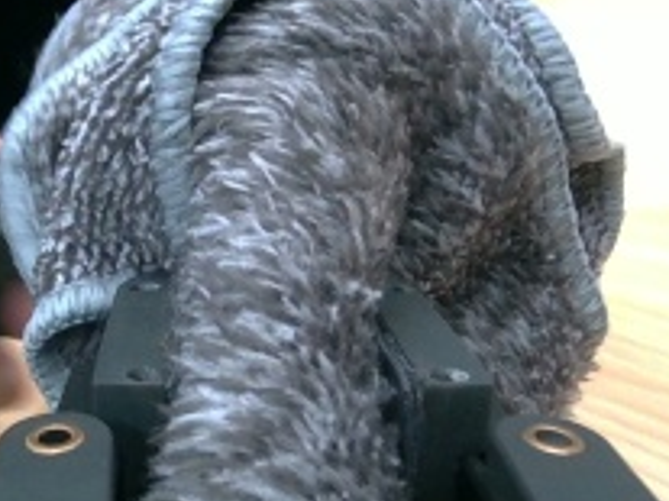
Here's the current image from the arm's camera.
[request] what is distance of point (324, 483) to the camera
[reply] 0.069 m
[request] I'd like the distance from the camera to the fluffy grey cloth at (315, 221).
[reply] 0.083 m
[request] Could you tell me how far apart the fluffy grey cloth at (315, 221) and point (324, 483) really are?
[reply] 0.030 m
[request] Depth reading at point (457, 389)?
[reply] 0.077 m
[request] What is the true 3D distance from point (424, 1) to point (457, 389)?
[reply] 0.050 m
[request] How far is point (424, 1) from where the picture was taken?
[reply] 0.095 m
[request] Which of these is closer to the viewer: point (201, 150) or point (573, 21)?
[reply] Point (201, 150)
